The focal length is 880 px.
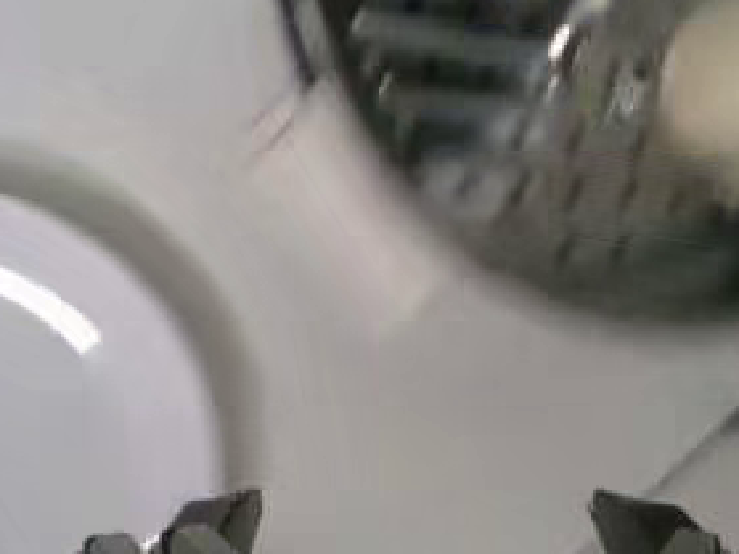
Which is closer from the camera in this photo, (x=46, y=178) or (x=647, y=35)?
(x=647, y=35)

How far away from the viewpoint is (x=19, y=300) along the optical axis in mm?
472

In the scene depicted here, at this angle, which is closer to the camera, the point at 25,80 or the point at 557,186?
the point at 557,186

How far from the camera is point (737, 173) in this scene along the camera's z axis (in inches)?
14.45

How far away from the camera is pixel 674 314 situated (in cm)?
34.7

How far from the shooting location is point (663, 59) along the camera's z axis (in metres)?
0.365

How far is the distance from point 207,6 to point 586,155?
0.227 meters

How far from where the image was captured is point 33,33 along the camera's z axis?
46.0cm

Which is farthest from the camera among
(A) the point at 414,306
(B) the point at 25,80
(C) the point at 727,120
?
(A) the point at 414,306

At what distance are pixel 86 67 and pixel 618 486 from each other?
41.0cm

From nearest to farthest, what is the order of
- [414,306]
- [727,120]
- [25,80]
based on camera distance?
1. [727,120]
2. [25,80]
3. [414,306]

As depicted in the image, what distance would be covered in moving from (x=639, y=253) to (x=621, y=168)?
0.037 metres

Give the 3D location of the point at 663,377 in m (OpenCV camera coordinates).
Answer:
(0.190, 0.065, 0.560)

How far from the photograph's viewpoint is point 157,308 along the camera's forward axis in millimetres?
472

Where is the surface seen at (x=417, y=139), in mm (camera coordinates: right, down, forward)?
(19, -54, 351)

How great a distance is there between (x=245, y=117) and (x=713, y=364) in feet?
1.100

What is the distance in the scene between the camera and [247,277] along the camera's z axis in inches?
19.74

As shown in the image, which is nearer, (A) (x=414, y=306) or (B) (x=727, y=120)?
(B) (x=727, y=120)

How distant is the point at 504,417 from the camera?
0.544 m

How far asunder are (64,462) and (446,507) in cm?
23.0

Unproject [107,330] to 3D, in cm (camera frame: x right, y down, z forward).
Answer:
(-14.1, 2.9, 47.7)

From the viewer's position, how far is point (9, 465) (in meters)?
0.490

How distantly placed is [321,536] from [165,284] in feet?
0.596
